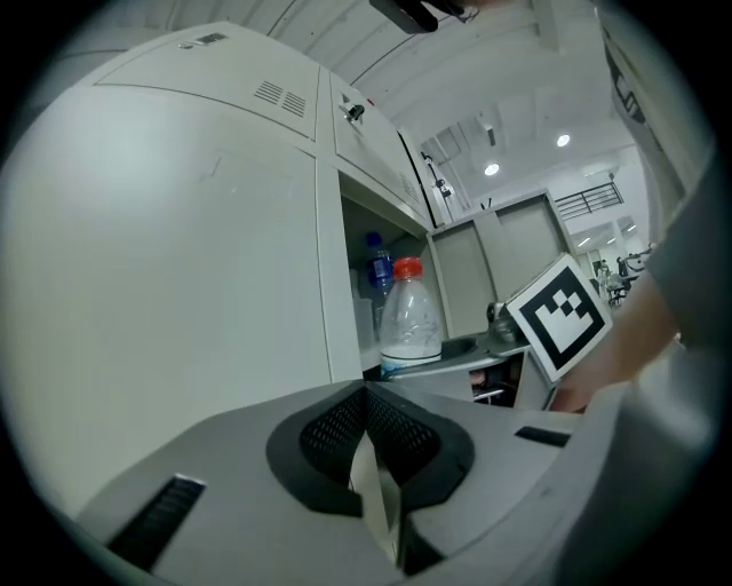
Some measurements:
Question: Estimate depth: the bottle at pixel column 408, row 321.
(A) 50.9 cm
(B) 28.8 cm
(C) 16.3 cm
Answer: C

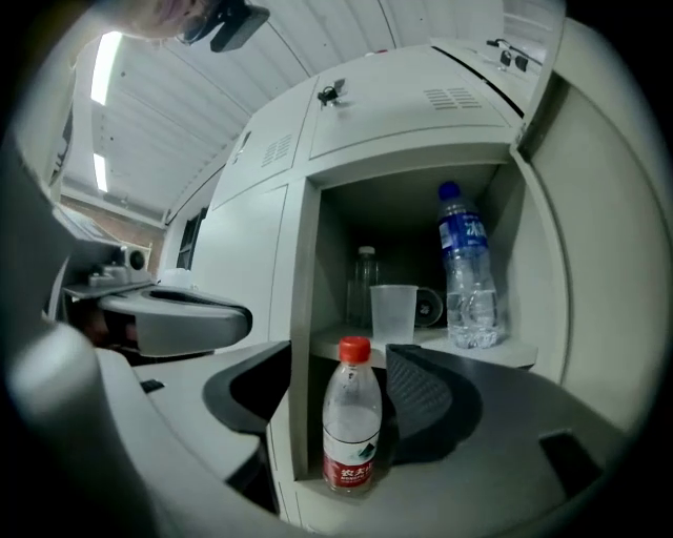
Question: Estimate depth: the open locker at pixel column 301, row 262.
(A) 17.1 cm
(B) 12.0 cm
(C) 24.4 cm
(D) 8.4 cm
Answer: A

